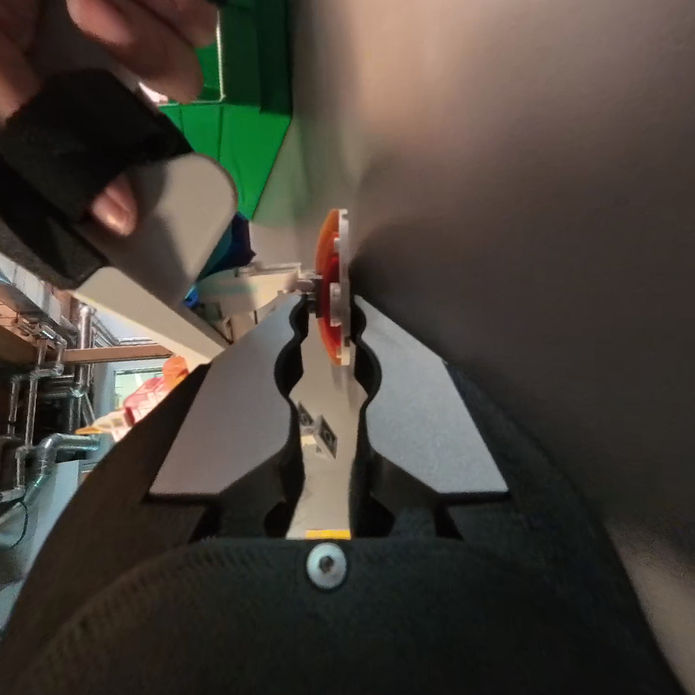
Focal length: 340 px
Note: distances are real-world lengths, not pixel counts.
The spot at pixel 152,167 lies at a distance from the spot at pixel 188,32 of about 49mm.
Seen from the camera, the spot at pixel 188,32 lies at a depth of 105mm.
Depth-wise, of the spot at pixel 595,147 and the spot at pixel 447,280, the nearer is the spot at pixel 595,147.
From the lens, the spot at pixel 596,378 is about 67mm away.
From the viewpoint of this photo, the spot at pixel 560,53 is 68mm away.
